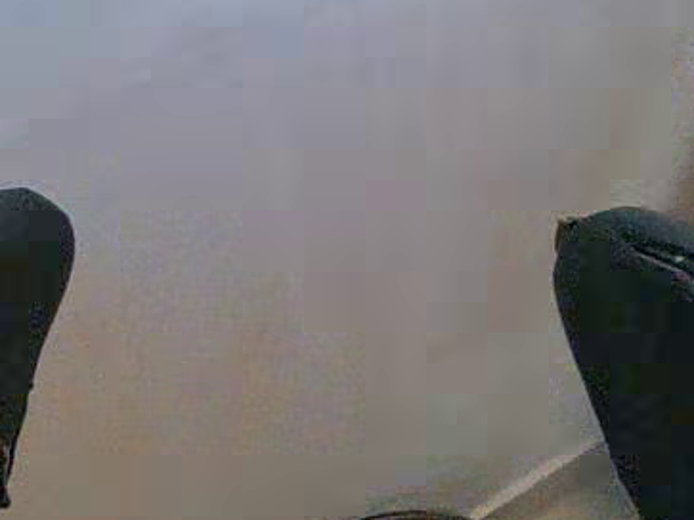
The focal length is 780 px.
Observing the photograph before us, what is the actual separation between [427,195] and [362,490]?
11.26 inches

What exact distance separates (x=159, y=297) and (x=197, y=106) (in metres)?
0.097

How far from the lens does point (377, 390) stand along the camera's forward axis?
20.13 inches

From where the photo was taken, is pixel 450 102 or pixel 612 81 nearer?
pixel 450 102

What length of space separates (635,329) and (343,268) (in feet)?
1.029

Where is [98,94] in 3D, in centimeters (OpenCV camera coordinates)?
(-8.2, -5.4, 24.7)

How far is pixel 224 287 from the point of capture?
357mm

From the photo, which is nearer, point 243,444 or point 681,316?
point 681,316

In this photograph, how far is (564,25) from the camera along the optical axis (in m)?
0.370

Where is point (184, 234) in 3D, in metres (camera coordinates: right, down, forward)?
(-0.067, -0.011, 0.319)

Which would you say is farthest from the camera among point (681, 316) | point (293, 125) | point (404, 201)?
point (404, 201)

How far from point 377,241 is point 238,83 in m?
0.144

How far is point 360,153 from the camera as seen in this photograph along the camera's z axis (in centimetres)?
34.9

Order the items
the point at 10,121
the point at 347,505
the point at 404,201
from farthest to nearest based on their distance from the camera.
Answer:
the point at 347,505, the point at 404,201, the point at 10,121

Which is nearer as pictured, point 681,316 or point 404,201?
point 681,316

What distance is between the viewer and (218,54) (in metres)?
0.266

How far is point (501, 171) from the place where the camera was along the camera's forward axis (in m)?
0.423

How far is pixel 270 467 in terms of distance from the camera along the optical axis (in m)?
0.501

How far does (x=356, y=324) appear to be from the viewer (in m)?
0.443

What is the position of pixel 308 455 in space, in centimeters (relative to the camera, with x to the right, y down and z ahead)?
(-2.6, 12.5, 51.9)

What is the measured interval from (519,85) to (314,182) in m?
0.115

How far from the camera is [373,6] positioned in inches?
11.60
